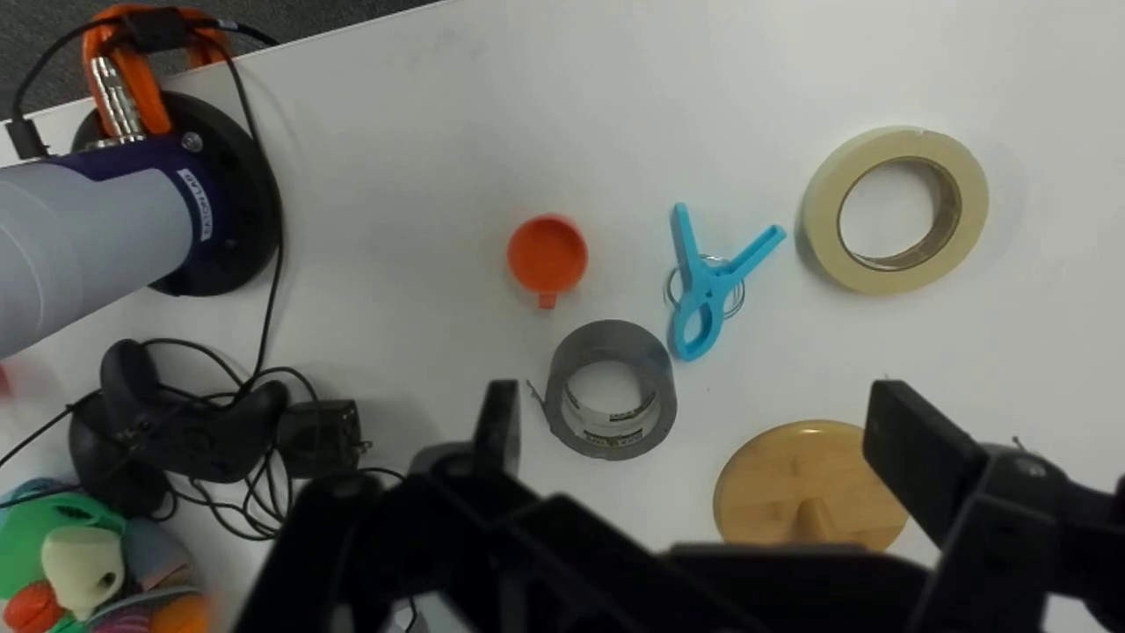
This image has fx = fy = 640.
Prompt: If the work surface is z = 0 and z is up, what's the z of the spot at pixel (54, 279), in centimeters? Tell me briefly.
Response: The spot at pixel (54, 279) is 17.7 cm above the work surface.

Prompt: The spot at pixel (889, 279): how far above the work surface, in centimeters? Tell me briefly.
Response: Measured up from the work surface, the spot at pixel (889, 279) is at 2.1 cm.

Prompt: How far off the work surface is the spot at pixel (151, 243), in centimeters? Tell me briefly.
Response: Relative to the work surface, the height of the spot at pixel (151, 243) is 10.1 cm.

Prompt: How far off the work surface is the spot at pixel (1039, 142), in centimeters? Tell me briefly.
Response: Relative to the work surface, the height of the spot at pixel (1039, 142) is 0.0 cm.

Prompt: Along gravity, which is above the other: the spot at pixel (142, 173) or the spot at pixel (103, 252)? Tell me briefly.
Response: The one that's higher is the spot at pixel (103, 252).

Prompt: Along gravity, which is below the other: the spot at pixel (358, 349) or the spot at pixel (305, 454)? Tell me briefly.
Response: The one that's lower is the spot at pixel (358, 349).

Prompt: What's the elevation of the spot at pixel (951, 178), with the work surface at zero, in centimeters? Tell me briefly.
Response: Measured up from the work surface, the spot at pixel (951, 178) is at 2.0 cm.

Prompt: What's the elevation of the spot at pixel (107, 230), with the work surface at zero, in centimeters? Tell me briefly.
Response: The spot at pixel (107, 230) is 13.3 cm above the work surface.

